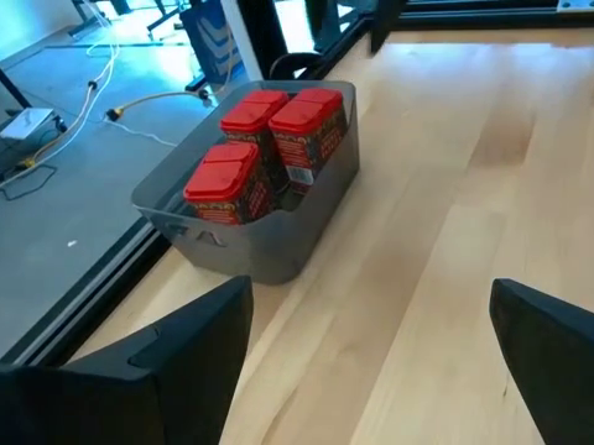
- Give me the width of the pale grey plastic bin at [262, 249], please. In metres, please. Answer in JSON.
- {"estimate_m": 0.214}
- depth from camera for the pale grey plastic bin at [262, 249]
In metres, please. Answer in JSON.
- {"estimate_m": 0.298}
